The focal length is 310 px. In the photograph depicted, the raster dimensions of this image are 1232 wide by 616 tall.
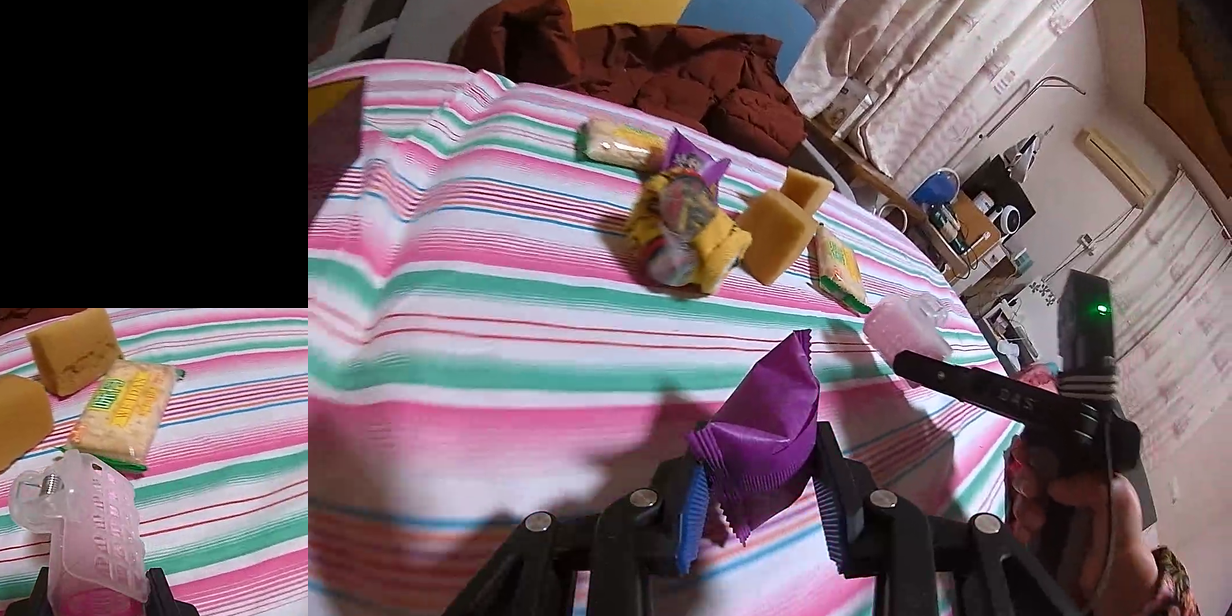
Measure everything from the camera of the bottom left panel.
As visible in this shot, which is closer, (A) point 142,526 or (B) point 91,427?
(A) point 142,526

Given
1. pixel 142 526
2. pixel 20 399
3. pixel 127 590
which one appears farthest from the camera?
pixel 20 399

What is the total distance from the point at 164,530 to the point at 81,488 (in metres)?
0.07

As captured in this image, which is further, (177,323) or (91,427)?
(177,323)

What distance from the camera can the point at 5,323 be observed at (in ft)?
2.16

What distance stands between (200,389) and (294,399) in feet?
0.25

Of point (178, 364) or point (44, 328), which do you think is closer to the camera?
point (44, 328)

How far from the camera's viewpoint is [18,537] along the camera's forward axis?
16.5cm

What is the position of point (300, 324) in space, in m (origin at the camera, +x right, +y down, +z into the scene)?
(0.173, -0.158, 0.301)

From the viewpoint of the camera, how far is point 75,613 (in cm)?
8.8

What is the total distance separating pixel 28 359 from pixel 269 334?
25.5 cm

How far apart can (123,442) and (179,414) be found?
5.5cm

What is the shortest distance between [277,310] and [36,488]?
0.36 m

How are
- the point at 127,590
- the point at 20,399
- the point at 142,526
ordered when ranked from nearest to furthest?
the point at 127,590, the point at 142,526, the point at 20,399

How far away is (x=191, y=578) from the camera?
14.2 centimetres

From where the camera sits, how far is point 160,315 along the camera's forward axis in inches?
12.84

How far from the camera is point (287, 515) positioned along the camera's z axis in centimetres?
15.9

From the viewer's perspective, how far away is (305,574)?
13.6 cm

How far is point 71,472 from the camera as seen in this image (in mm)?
105

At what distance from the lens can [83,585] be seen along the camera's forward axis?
8.7 centimetres

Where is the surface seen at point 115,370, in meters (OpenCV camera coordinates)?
(-0.028, -0.072, 0.232)

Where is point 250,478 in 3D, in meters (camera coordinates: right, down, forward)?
(0.058, 0.009, 0.178)

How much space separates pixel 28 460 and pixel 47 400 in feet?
0.15
